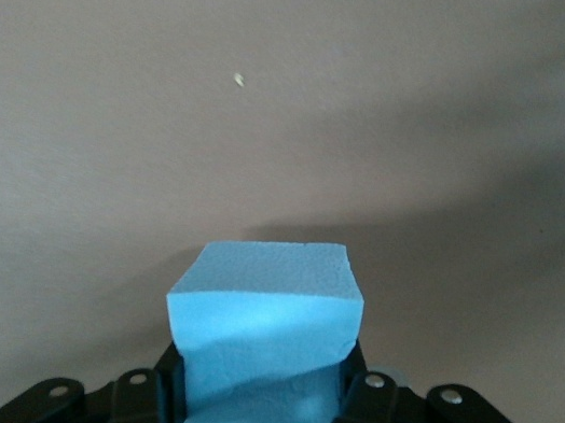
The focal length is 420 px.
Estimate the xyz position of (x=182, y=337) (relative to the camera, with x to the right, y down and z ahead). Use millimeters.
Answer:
(-30, 38, 127)

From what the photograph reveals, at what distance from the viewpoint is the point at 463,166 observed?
22.2 cm

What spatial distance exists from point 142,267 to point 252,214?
0.060 metres

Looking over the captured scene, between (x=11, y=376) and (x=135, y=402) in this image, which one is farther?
(x=11, y=376)

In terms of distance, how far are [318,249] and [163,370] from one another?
6.8 centimetres

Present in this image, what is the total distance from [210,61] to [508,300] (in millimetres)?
208

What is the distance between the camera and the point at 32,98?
0.195 meters

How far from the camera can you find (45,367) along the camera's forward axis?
209 mm

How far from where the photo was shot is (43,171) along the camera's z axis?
0.653 feet

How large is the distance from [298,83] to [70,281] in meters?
0.148

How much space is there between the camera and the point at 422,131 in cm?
21.7

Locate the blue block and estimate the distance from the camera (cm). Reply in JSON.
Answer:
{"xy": [264, 307], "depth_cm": 12.3}

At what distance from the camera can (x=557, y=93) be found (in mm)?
224

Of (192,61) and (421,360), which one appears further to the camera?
(421,360)

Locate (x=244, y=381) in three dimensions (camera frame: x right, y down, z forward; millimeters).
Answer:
(-12, 52, 129)

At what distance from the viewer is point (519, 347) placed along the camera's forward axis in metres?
0.238

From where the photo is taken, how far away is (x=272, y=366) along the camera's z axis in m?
0.128

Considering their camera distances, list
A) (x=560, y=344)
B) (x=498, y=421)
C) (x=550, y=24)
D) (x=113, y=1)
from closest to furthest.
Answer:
(x=498, y=421) < (x=113, y=1) < (x=550, y=24) < (x=560, y=344)
